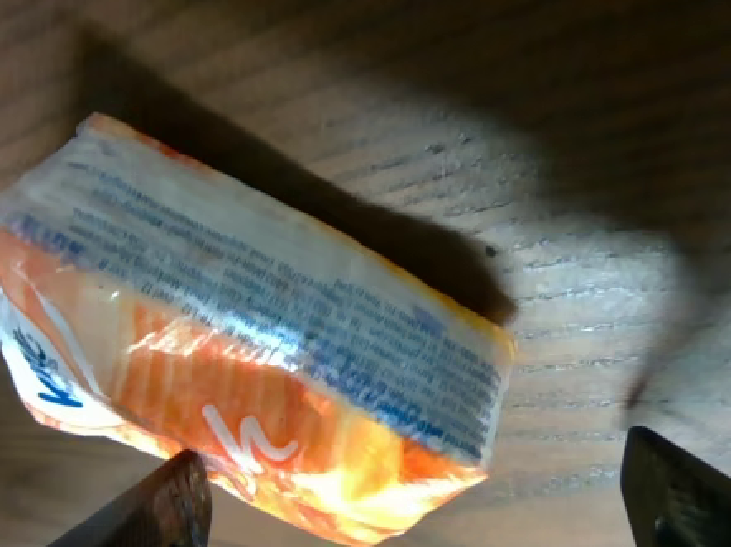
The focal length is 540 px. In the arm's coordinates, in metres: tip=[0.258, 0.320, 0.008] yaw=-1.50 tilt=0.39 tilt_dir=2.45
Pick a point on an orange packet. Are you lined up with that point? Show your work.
Orange packet: at (240, 344)
Spot straight below the gripper: (397, 486)
Error right in the picture ~ -0.019 m
Error up in the picture ~ 0.036 m
Picture right, in the arm's axes = (cos(yaw), sin(yaw)) = (cos(-1.50), sin(-1.50)) = (0.071, -0.997)
Picture up, in the arm's axes = (-sin(yaw), cos(yaw)) = (0.997, 0.071)
Move = error right * picture right + error up * picture up = -0.019 * (0.071, -0.997) + 0.036 * (0.997, 0.071) = (0.035, 0.021) m
Target = tip + move = (0.258, 0.320) + (0.035, 0.021) = (0.293, 0.341) m
Length of the move = sqrt(0.035**2 + 0.021**2) = 0.041 m
Lined up (within 0.02 m)? 0.041 >= 0.02, so no
